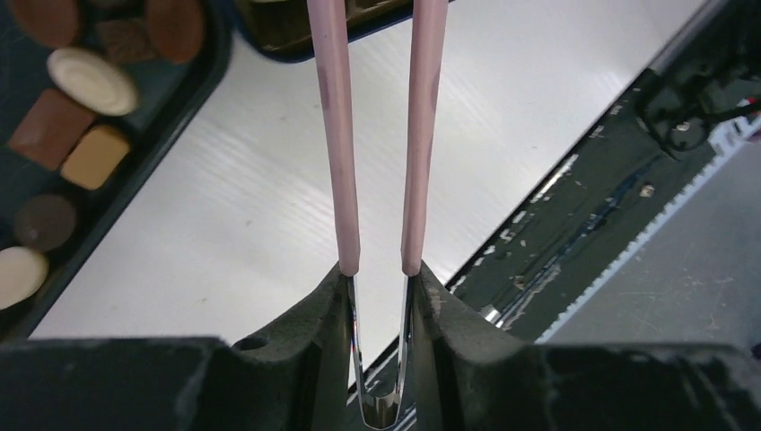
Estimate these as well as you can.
The maximum extent of the chocolate at (56, 121) is roughly 36 mm.
